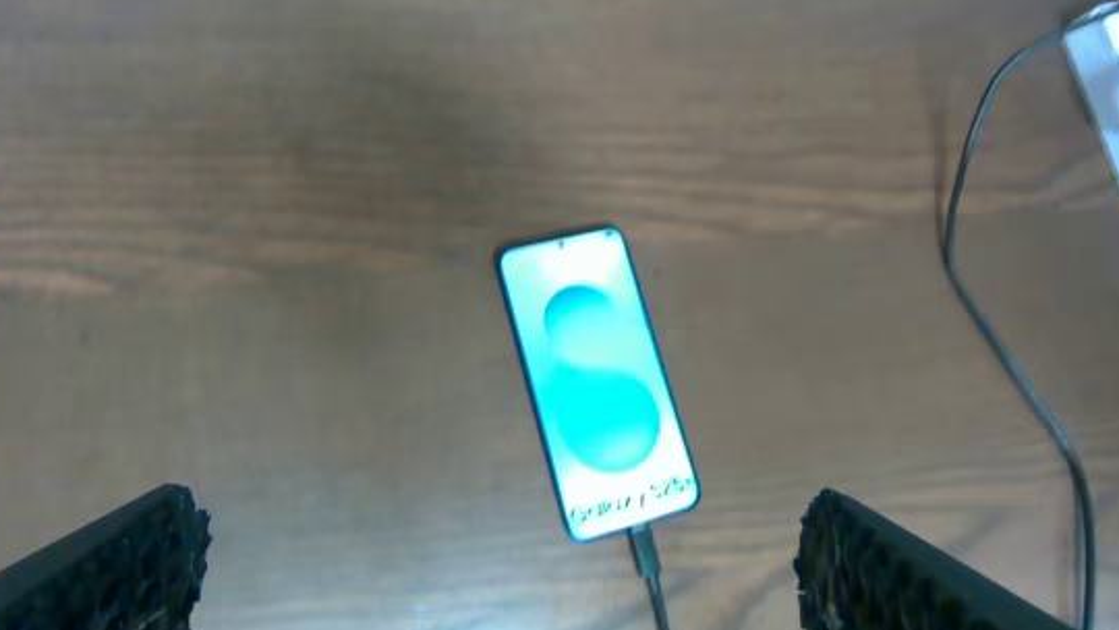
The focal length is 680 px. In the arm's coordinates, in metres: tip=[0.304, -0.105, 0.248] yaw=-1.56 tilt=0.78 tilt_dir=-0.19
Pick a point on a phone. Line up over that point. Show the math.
Phone: pixel (601, 398)
Spot straight below the gripper: (404, 505)
Gap right in the picture: about 0.101 m
Gap up in the picture: about 0.055 m
Picture right, in the arm's axes = (cos(yaw), sin(yaw)) = (cos(-1.56), sin(-1.56)) = (0.011, -1.000)
Picture up, in the arm's axes = (-sin(yaw), cos(yaw)) = (1.000, 0.011)
Move = gap right * picture right + gap up * picture up = 0.101 * (0.011, -1.000) + 0.055 * (1.000, 0.011) = (0.056, -0.100) m
Goal = tip + move = (0.304, -0.105) + (0.056, -0.100) = (0.360, -0.205) m
Distance to move = sqrt(0.056^2 + (-0.100)^2) = 0.115 m
Already lined up (within 0.02 m)? 0.115 >= 0.02, so no
